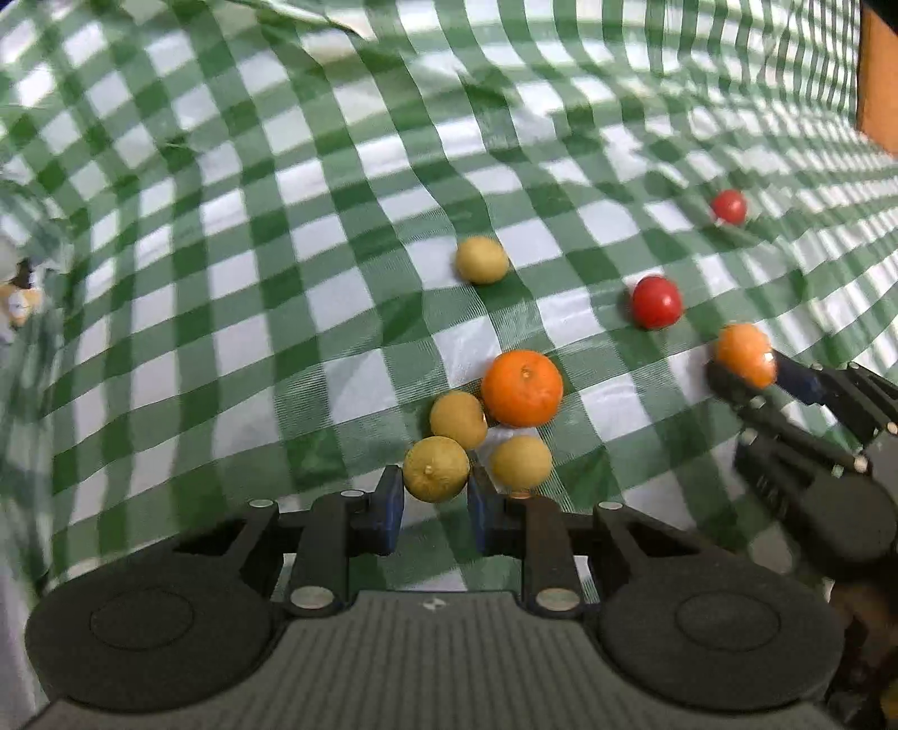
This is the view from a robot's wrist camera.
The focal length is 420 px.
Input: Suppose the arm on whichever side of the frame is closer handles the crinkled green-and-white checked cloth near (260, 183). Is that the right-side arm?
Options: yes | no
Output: no
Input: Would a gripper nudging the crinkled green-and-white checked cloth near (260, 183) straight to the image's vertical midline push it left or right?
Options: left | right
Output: right
